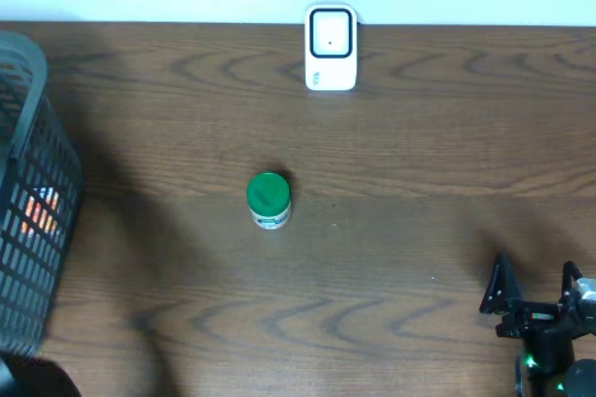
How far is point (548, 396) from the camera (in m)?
0.64
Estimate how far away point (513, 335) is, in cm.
73.1
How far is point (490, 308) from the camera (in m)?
0.72
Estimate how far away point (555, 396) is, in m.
0.62
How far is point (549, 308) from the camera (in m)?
0.69
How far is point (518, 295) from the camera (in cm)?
68.9
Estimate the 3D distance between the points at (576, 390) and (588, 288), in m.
0.19
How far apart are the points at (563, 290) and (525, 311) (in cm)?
12.2
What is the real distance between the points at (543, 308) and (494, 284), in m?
0.07
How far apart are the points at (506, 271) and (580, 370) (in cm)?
15.6
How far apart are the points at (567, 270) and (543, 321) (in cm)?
11.8
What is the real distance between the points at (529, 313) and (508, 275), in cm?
5.4
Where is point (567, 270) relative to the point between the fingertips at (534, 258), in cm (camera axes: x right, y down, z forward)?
4.6, 1.5, 0.7
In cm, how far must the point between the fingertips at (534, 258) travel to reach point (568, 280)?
5.6
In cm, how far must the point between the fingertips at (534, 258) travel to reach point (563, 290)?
6.1
